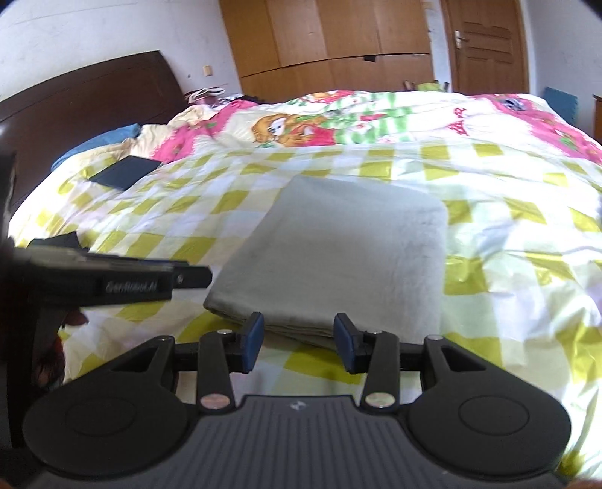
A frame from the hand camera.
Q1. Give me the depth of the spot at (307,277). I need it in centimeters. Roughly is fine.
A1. That's 23 centimeters.

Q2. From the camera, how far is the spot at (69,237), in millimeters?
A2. 443 millimeters from the camera.

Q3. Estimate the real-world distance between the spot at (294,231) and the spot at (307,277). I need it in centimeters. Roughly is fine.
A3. Around 6 centimeters.

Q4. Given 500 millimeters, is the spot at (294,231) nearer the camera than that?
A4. yes

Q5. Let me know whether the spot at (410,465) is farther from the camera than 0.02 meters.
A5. yes

